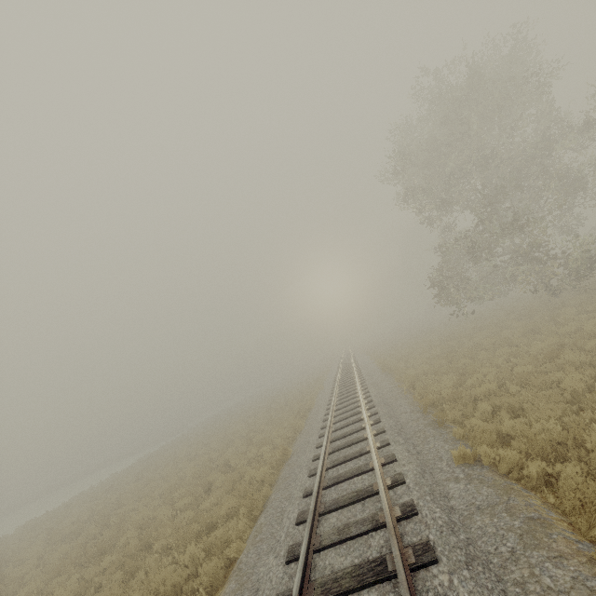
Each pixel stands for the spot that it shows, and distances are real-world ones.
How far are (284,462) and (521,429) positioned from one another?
8712mm

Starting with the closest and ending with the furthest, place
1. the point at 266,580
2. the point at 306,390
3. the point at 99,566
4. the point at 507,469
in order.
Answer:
1. the point at 266,580
2. the point at 507,469
3. the point at 99,566
4. the point at 306,390

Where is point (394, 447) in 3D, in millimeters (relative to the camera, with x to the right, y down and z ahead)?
(2565, 3977, 7930)

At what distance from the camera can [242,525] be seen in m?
7.83

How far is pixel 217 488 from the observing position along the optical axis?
12.4m

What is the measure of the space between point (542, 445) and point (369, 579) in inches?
164

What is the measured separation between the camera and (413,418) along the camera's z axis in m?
9.77

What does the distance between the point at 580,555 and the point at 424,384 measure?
35.7 feet

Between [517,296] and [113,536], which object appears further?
[517,296]

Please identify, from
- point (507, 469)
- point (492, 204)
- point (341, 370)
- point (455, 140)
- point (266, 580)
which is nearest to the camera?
point (266, 580)

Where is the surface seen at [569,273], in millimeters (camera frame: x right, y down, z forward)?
(14717, -1338, 16156)

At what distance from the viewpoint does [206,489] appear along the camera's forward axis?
13.4m

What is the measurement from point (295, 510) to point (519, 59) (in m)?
28.6

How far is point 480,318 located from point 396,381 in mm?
15234

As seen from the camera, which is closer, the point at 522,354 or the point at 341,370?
the point at 522,354

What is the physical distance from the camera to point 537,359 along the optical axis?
10359 mm

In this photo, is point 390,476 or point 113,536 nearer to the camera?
point 390,476

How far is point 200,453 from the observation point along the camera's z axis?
845 inches

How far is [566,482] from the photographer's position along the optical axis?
15.3 ft

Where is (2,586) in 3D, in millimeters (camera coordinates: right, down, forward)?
(-10937, 10662, 11023)

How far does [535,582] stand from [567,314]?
15.4 meters

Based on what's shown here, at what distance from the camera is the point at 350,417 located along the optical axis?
12.5m

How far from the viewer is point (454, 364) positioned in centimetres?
1411
